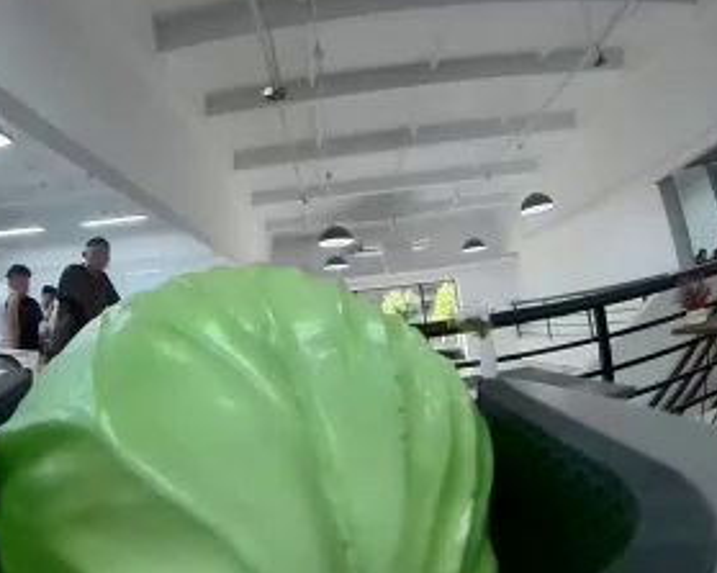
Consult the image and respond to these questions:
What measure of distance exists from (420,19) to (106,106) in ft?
9.981

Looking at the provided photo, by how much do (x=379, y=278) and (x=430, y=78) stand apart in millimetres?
4504

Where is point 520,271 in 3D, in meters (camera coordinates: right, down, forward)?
(3.355, -0.242, 8.264)

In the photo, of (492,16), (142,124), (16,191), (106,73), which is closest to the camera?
(106,73)

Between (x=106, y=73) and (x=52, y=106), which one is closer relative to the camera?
(x=52, y=106)

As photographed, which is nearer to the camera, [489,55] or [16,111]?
[16,111]

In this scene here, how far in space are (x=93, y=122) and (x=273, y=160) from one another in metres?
3.869

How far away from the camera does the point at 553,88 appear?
509.0 centimetres

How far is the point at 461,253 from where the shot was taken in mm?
8206

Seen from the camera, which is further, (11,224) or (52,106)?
(11,224)

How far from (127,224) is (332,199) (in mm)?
3867

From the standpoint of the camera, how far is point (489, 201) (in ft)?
26.027

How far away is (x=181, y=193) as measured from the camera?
3478 millimetres

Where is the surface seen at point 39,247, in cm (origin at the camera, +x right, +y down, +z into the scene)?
(-586.4, -47.9, 569.0)

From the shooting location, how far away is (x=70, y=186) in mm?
5396

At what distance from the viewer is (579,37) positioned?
3.999m

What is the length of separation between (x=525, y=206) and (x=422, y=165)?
2.034 m

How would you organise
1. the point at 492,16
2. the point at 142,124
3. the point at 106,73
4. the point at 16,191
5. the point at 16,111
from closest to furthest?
1. the point at 16,111
2. the point at 106,73
3. the point at 142,124
4. the point at 492,16
5. the point at 16,191

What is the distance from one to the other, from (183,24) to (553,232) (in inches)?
277.46

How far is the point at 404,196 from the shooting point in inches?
304.63

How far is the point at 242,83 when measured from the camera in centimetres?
387.0

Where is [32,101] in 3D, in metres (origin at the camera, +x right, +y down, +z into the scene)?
(-1.574, -0.868, 1.315)

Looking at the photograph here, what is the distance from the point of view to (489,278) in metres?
8.224
